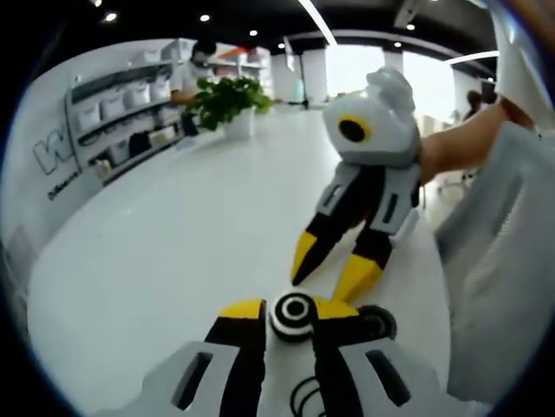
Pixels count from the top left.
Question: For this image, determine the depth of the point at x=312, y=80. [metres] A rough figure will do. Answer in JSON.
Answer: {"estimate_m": 4.0}

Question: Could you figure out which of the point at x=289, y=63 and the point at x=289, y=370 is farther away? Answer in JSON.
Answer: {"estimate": "point at x=289, y=63"}

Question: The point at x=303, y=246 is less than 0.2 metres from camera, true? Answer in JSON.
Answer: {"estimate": true}

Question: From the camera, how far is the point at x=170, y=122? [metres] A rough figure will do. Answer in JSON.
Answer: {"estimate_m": 2.2}

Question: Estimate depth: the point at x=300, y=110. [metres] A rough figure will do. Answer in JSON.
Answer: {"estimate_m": 1.6}

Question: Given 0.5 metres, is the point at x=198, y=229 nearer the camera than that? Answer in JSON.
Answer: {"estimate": true}

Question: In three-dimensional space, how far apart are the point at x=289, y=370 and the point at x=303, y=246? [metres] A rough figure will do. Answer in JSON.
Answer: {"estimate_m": 0.1}

